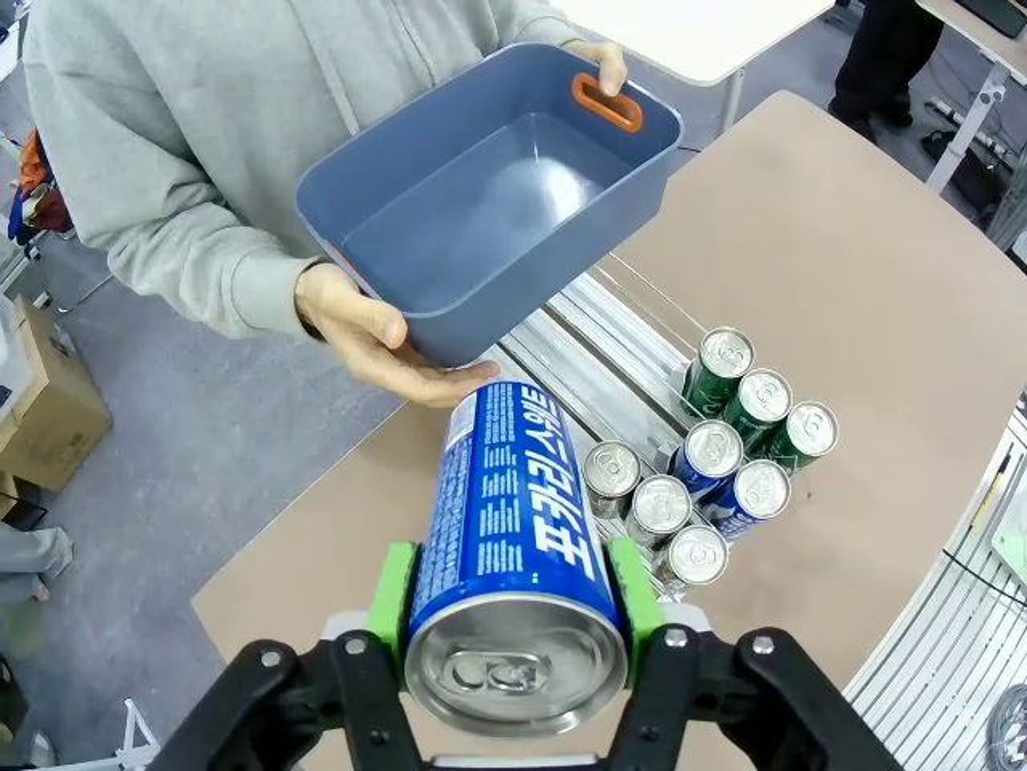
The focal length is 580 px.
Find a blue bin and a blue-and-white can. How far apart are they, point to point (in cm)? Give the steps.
Blue bin: at (469, 204), depth ~ 51.5 cm
Blue-and-white can: at (515, 654), depth ~ 10.9 cm
Difference across the image ~ 22.8 cm
Depth difference = 51.5 - 10.9 = 40.6 cm
Total distance = sqrt(difference across the image**2 + depth difference**2) = sqrt(22.8**2 + 40.6**2) = 46.6 cm
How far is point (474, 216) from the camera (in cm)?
50.9
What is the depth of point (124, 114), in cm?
36.7
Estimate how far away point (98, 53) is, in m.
0.315
